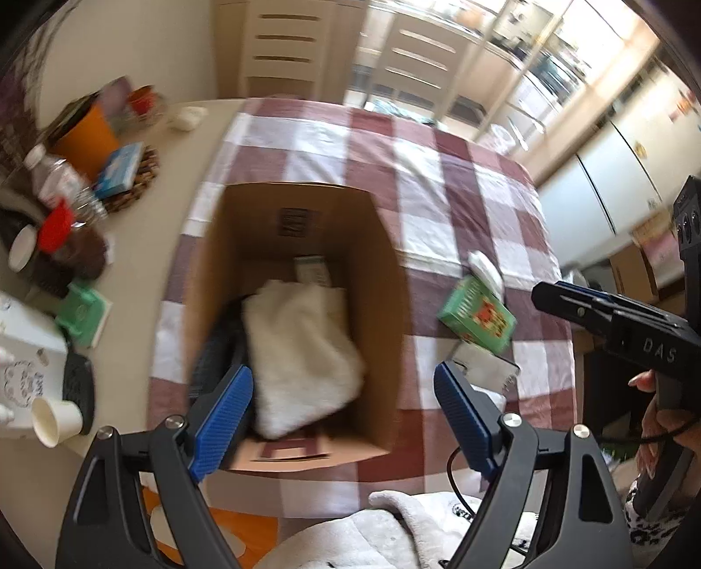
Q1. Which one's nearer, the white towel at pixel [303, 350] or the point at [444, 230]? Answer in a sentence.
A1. Looking at the white towel at pixel [303, 350] and the point at [444, 230], what sits nearer the lens is the white towel at pixel [303, 350].

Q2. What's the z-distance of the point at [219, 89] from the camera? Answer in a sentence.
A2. From the lens, the point at [219, 89] is about 34.1 inches away.

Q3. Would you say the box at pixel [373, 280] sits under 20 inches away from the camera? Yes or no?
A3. Yes.

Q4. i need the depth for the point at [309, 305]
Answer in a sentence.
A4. The range from the camera to the point at [309, 305] is 10.5 inches.

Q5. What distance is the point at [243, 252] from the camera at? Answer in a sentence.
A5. The estimated depth of the point at [243, 252] from the camera is 12.5 inches.

